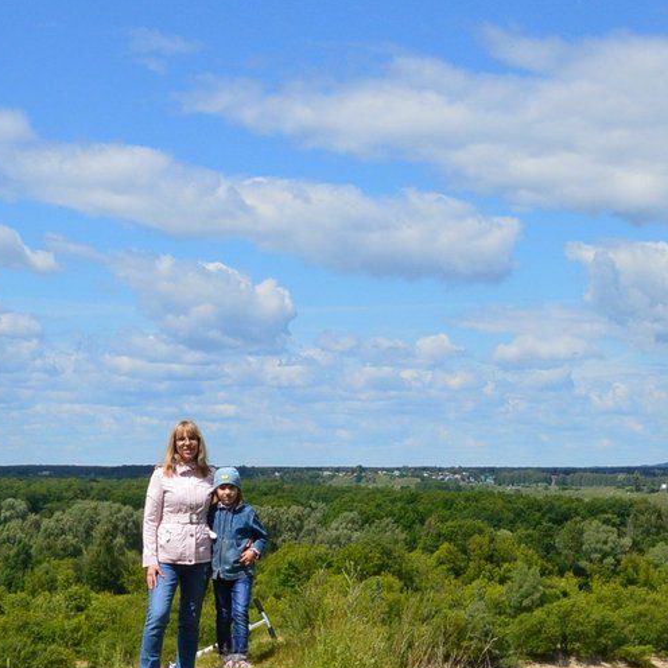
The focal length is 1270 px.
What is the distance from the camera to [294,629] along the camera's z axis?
1088 centimetres

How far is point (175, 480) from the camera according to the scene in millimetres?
9330

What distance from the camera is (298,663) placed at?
9.05 meters

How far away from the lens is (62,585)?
7637 centimetres

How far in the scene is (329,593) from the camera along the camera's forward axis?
450 inches

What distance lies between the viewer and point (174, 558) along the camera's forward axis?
926 centimetres

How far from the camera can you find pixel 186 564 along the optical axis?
9.31 m

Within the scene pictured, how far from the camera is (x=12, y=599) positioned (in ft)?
227
